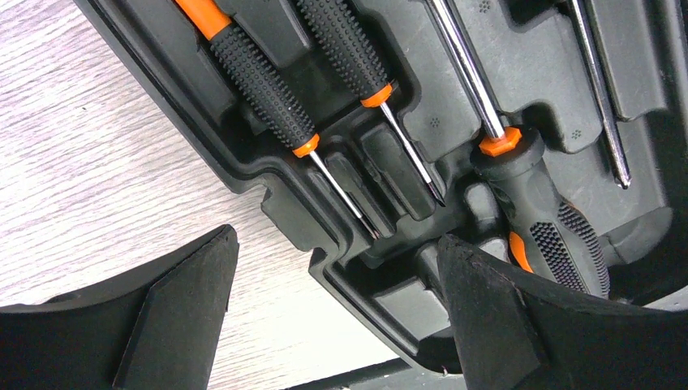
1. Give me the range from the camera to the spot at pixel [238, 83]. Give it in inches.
3.4 in
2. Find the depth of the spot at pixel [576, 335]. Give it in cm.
6.1 cm
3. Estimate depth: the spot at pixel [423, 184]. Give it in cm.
10.1 cm
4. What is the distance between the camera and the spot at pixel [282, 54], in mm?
85 mm
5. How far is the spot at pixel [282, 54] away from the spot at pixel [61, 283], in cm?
18.1 cm
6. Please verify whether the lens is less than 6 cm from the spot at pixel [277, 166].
no
